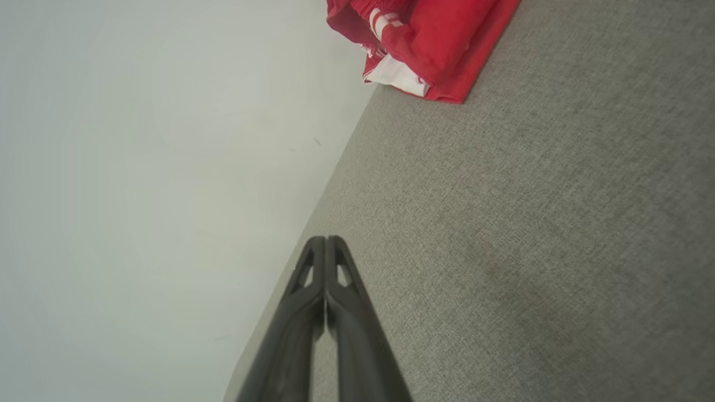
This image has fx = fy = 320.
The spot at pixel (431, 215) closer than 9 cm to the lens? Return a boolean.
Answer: False
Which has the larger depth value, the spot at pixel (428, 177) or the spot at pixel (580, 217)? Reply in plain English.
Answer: Looking at the spot at pixel (428, 177) and the spot at pixel (580, 217), the one further back is the spot at pixel (428, 177).
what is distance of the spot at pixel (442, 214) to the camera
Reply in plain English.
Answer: Looking through the camera, the spot at pixel (442, 214) is about 17.8 cm away.
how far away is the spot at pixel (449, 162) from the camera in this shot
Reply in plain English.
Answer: Measured from the camera, the spot at pixel (449, 162) is 19.2 cm away.
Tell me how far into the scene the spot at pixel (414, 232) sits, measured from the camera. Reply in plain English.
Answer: The spot at pixel (414, 232) lies at roughly 19.3 cm from the camera.
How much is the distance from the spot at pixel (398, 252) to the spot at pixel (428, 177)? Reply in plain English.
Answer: distance from the spot at pixel (398, 252) to the spot at pixel (428, 177) is roughly 5.0 cm
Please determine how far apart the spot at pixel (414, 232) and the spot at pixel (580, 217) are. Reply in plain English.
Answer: A straight line from the spot at pixel (414, 232) to the spot at pixel (580, 217) would be 8.9 cm long.
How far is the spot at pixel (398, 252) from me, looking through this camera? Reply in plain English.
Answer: The estimated depth of the spot at pixel (398, 252) from the camera is 20.0 cm.
